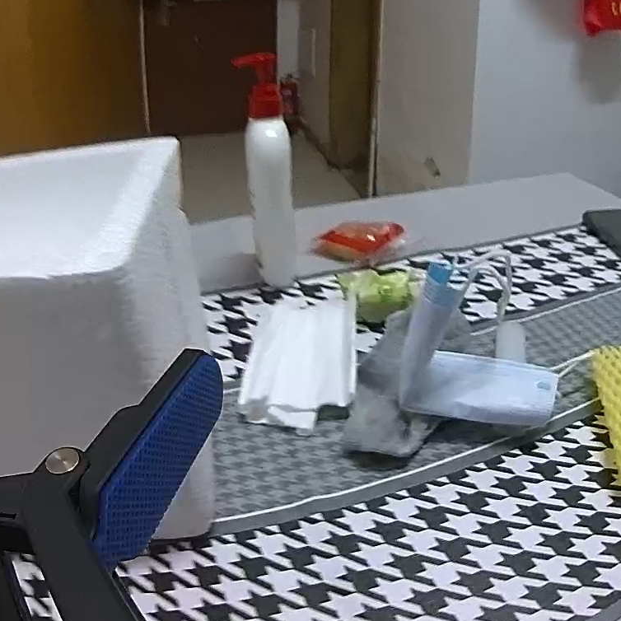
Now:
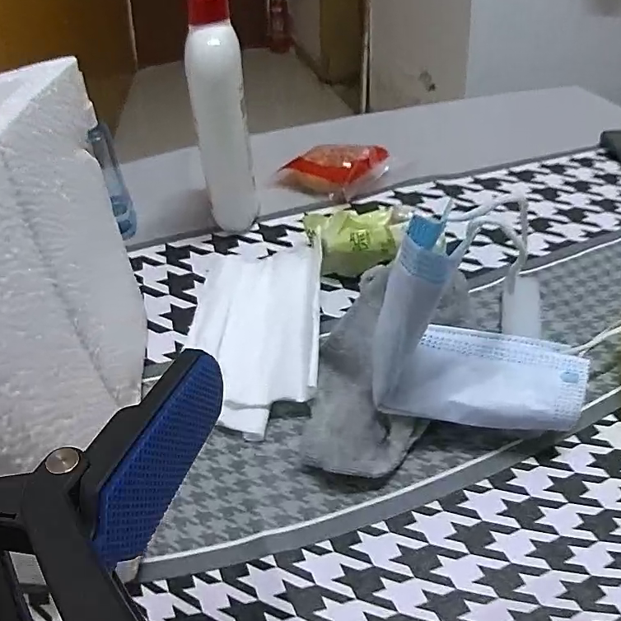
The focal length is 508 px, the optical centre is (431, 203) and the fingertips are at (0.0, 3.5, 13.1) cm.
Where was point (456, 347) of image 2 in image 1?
[460, 366]
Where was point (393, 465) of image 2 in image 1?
[412, 449]
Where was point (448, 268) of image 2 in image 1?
[454, 300]
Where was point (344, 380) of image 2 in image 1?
[375, 392]
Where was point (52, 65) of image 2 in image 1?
[161, 143]
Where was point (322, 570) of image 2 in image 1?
[358, 523]
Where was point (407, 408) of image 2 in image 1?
[424, 406]
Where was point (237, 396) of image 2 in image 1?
[291, 402]
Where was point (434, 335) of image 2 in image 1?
[443, 358]
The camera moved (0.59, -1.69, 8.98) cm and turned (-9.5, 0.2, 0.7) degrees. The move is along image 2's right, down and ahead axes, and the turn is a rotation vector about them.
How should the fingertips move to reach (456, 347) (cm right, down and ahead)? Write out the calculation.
In image 1: (460, 366)
Lens distortion: small
Corrected for the turn = (460, 366) rotated by (9.5, -0.2, -0.7) degrees = (459, 277)
Parallax in y = 277 - 347 = -70 px
Pixels from centre = 277 - 203 = 74 px
Depth = (focal length · move down - pixels from centre · move ahead) / parallax = (508 · (-1.69) - 74 · 8.98) / (-70) = (-858.52 - 664.52) / (-70) = -1523.04 / (-70) = 21.8 cm
Right of the camera ≈ 1.1 cm
Down from the camera ≈ 6.3 cm
From the fingertips = (right, down, depth) - fingertips = (1.1, 6.3, 21.8) - (0.0, 3.5, 13.1) = (1.1, 2.8, 8.7) cm
Would the fingertips close on that exact spot? no
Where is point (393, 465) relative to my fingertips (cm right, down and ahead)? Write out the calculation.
In image 1: (412, 449)
Lens distortion: large, but it has little effect on this depth
Corrected for the turn = (412, 449) rotated by (9.5, -0.2, -0.7) degrees = (414, 352)
Parallax in y = 352 - 465 = -113 px
Pixels from centre = 352 - 203 = 149 px
Depth = (focal length · move down - pixels from centre · move ahead) / parallax = (508 · (-1.69) - 149 · 8.98) / (-113) = (-858.52 - 1338.02) / (-113) = -2196.54 / (-113) = 19.4 cm
Right of the camera ≈ -1.6 cm
Down from the camera ≈ 11.0 cm
From the fingertips = (right, down, depth) - fingertips = (-1.6, 11.0, 19.4) - (0.0, 3.5, 13.1) = (-1.6, 7.5, 6.3) cm
Would the fingertips close on that exact spot? no
